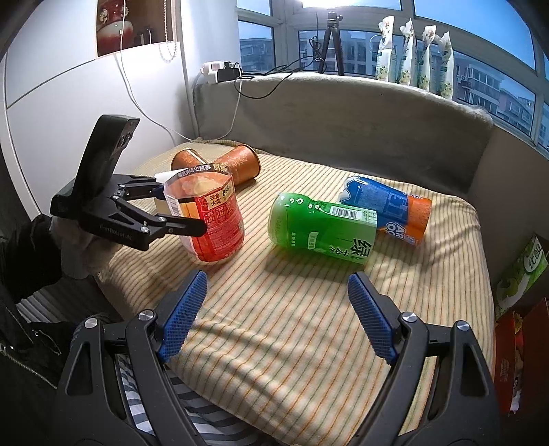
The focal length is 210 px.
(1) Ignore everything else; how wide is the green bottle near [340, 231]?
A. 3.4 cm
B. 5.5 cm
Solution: B
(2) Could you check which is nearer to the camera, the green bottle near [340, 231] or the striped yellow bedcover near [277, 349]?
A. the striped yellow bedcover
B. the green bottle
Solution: A
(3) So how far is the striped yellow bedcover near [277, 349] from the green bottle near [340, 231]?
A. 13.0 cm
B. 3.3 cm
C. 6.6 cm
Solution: A
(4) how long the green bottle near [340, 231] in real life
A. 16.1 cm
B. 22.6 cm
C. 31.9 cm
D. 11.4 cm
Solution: D
